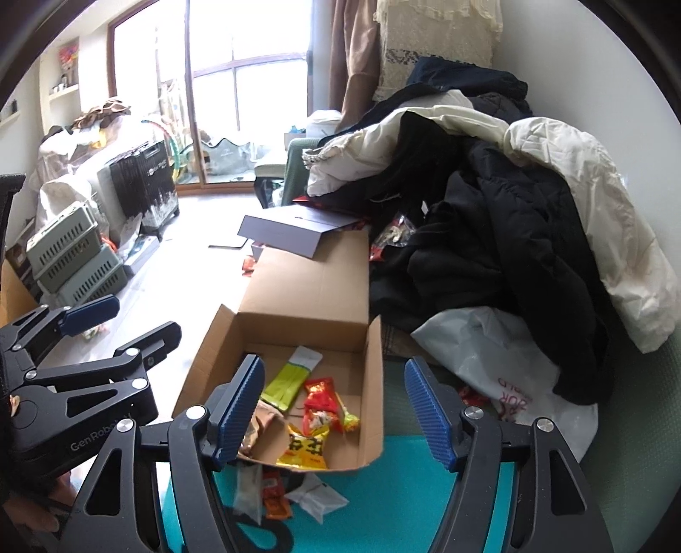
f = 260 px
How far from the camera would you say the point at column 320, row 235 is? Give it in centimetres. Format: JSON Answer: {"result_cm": 57.5}
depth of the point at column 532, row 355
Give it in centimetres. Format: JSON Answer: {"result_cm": 35.9}
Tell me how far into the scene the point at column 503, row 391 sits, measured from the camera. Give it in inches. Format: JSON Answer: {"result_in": 13.6}
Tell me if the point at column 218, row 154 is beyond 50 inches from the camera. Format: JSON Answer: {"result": true}
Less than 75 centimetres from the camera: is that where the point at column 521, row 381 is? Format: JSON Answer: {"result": true}
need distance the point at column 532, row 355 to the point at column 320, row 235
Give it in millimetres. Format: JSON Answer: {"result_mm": 499}
